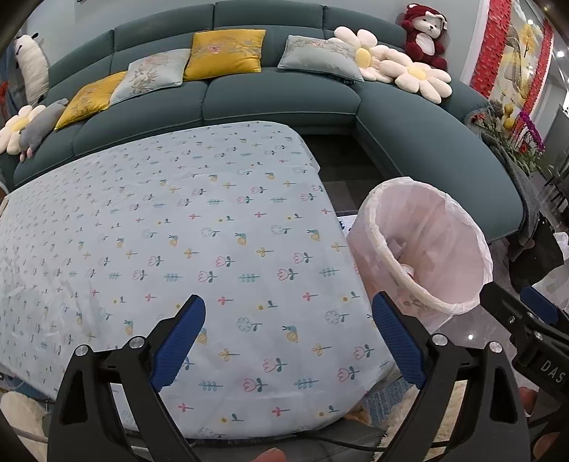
viewer distance to the surface at x=239, y=396	177 millimeters
the surface at x=364, y=178 / the surface at x=187, y=402 distance	1157 millimeters
range to the surface at x=364, y=178	1096 millimeters
point-to-point distance the surface at x=268, y=367–the surface at x=197, y=69	1245 millimeters
